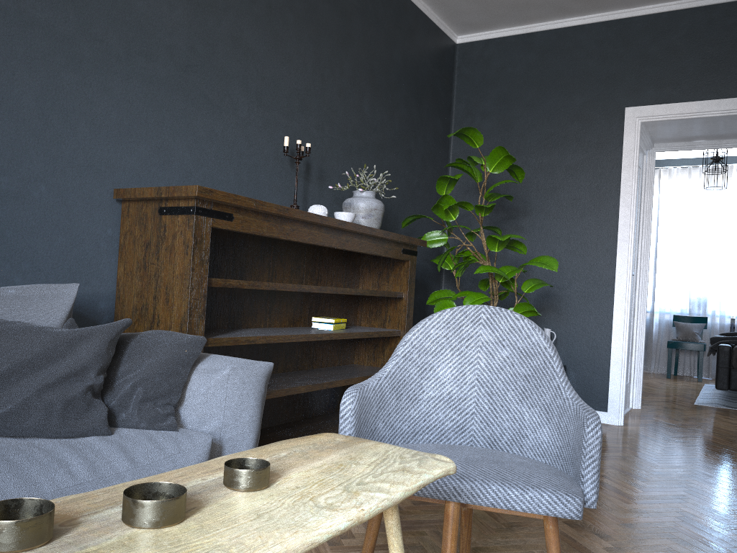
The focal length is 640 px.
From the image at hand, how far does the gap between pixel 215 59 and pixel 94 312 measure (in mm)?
1297

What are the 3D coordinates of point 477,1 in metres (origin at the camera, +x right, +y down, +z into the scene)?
(0.80, -2.08, 4.66)

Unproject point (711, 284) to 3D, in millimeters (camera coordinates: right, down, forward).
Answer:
(4468, -34, 8314)

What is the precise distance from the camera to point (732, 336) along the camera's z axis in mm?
6023

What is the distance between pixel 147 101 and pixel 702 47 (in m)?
3.76

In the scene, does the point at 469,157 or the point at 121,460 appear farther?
the point at 469,157

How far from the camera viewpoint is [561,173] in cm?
484

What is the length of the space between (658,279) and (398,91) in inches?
225

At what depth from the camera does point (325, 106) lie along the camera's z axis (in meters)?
3.73

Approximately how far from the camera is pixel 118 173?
2528 millimetres

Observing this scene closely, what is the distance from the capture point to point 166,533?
70 centimetres

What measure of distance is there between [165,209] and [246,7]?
1306 millimetres

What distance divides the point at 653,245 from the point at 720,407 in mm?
3487

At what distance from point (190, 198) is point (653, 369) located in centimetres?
788

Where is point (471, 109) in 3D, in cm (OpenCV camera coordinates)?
(84, -145, 523)

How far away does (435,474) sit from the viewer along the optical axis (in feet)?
3.36

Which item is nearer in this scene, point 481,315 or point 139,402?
point 139,402

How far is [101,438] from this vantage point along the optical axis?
161 cm

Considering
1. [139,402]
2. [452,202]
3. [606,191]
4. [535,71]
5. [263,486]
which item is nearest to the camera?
[263,486]

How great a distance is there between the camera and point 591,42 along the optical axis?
4.77 metres

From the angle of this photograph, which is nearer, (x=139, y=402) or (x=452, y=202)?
(x=139, y=402)

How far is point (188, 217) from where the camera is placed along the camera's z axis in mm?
2336

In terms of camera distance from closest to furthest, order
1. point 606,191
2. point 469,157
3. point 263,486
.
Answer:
point 263,486
point 469,157
point 606,191
